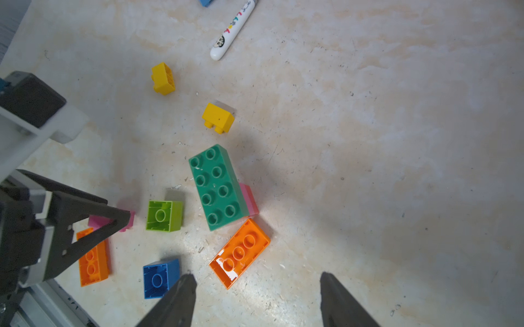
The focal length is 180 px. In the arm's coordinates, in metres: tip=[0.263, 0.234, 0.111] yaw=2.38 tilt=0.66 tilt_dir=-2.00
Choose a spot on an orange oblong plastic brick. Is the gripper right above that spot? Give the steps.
Orange oblong plastic brick: pixel (239, 253)
Going straight down, the gripper lands at: (282, 241)
Offset right in the picture: about -0.043 m
Offset up in the picture: about -0.011 m
Picture right, in the arm's axes = (cos(yaw), sin(yaw)) = (cos(2.38), sin(2.38)) = (-0.724, 0.690)
Picture up, in the arm's axes = (-sin(yaw), cos(yaw)) = (-0.690, -0.724)
Move = offset right * picture right + offset up * picture up = -0.043 * (-0.724, 0.690) + (-0.011) * (-0.690, -0.724) = (0.039, -0.022) m
New position = tip + move = (0.263, 0.234) + (0.039, -0.022) = (0.302, 0.212) m
Length of the move = sqrt(0.039^2 + (-0.022)^2) = 0.045 m
Lined up (within 0.02 m)? 0.045 >= 0.02, so no
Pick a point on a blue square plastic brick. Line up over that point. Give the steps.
Blue square plastic brick: pixel (160, 277)
Going straight down, the gripper lands at: (282, 241)
Offset right in the picture: about -0.127 m
Offset up in the picture: about -0.037 m
Picture right, in the arm's axes = (cos(yaw), sin(yaw)) = (cos(2.38), sin(2.38)) = (-0.724, 0.690)
Picture up, in the arm's axes = (-sin(yaw), cos(yaw)) = (-0.690, -0.724)
Move = offset right * picture right + offset up * picture up = -0.127 * (-0.724, 0.690) + (-0.037) * (-0.690, -0.724) = (0.117, -0.061) m
New position = tip + move = (0.263, 0.234) + (0.117, -0.061) = (0.380, 0.173) m
Length of the move = sqrt(0.117^2 + (-0.061)^2) = 0.132 m
Already lined up (within 0.02 m)? 0.132 >= 0.02, so no
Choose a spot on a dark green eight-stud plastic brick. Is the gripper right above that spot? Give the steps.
Dark green eight-stud plastic brick: pixel (218, 187)
Going straight down, the gripper lands at: (282, 241)
Offset right in the picture: about -0.046 m
Offset up in the picture: about 0.048 m
Picture right, in the arm's axes = (cos(yaw), sin(yaw)) = (cos(2.38), sin(2.38)) = (-0.724, 0.690)
Picture up, in the arm's axes = (-sin(yaw), cos(yaw)) = (-0.690, -0.724)
Move = offset right * picture right + offset up * picture up = -0.046 * (-0.724, 0.690) + 0.048 * (-0.690, -0.724) = (0.000, -0.066) m
New position = tip + move = (0.263, 0.234) + (0.000, -0.066) = (0.263, 0.168) m
Length of the move = sqrt(0.000^2 + (-0.066)^2) = 0.066 m
Lined up (within 0.02 m)? 0.066 >= 0.02, so no
